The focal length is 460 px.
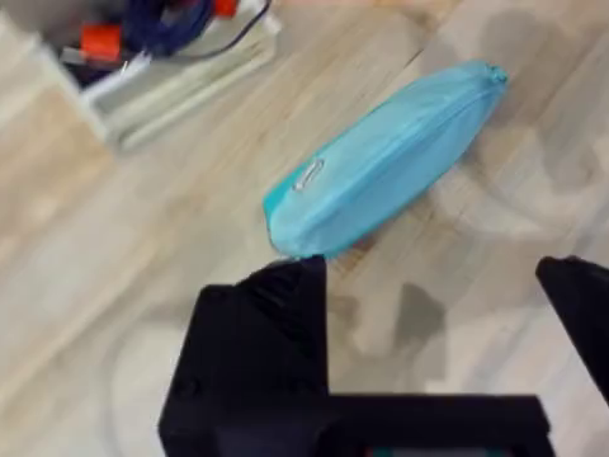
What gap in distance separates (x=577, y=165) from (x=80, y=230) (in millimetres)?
470

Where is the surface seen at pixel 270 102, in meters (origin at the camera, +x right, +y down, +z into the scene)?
(-0.031, -0.120, 0.442)

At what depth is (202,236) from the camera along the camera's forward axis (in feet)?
1.34

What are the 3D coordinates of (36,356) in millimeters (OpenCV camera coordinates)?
(-213, 102, 379)

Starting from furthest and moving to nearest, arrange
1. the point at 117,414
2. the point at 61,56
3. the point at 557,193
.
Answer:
the point at 557,193, the point at 61,56, the point at 117,414

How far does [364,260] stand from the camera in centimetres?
41.3

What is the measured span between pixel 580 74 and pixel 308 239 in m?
0.35

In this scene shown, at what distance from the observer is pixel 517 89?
46.3 centimetres

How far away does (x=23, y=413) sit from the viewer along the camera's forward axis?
36.9cm

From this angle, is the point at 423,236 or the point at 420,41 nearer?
the point at 423,236

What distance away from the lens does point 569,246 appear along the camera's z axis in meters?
0.43

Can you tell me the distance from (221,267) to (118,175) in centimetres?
12.2

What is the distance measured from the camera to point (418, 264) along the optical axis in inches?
16.37

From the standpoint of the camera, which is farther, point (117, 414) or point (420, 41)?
point (420, 41)

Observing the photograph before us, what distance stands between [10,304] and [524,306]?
0.44 m

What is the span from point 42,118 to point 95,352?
0.693 feet

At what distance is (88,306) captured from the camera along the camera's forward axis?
0.39 m

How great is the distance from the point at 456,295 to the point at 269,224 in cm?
18.1

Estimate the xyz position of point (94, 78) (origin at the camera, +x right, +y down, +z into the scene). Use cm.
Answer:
(-17.9, -12.8, 40.6)

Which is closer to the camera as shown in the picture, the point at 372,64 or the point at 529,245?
the point at 529,245

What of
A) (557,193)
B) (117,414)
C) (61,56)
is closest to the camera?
(117,414)

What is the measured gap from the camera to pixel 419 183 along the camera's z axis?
378 mm

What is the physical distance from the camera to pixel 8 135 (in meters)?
0.42
